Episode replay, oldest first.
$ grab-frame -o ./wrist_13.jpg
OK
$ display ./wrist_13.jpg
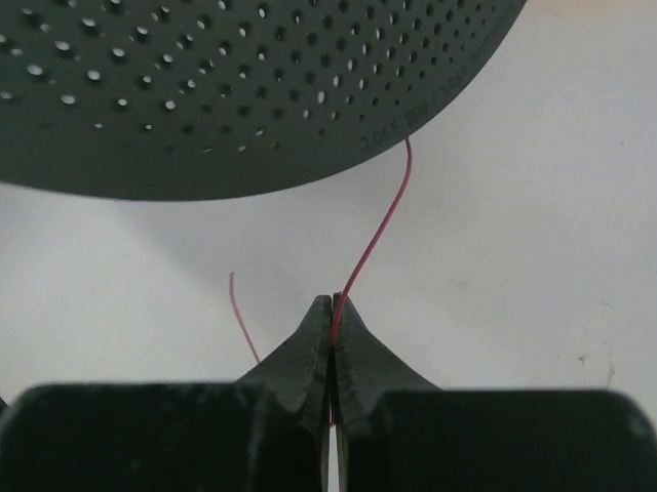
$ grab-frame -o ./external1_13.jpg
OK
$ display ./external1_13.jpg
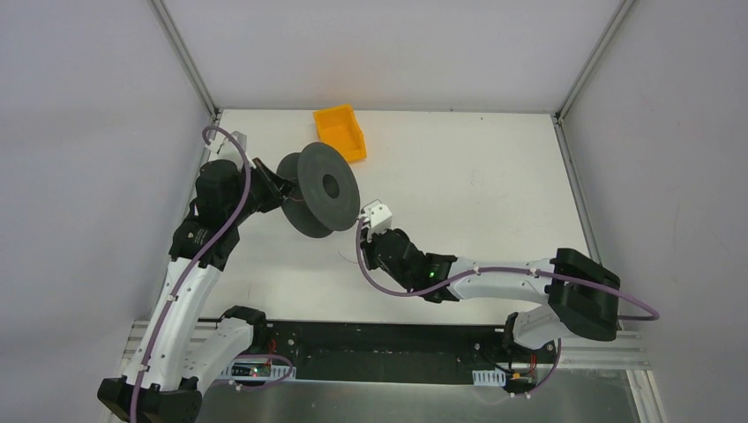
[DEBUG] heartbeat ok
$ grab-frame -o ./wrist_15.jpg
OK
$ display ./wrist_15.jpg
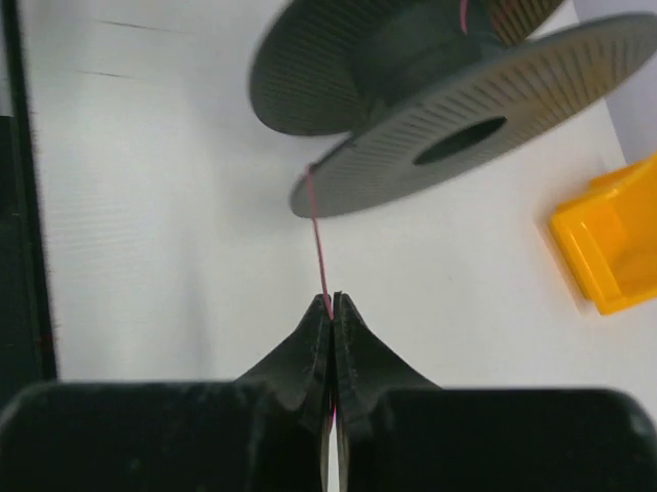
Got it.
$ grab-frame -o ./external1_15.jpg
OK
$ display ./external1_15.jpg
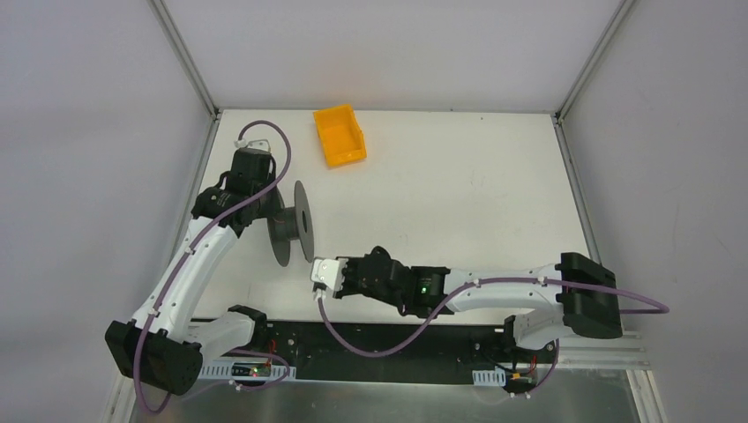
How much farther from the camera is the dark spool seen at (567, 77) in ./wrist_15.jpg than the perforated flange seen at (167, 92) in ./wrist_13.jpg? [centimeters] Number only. 5.4
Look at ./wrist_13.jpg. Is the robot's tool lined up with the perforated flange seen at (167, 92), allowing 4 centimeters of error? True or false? false
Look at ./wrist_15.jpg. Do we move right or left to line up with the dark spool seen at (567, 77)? right
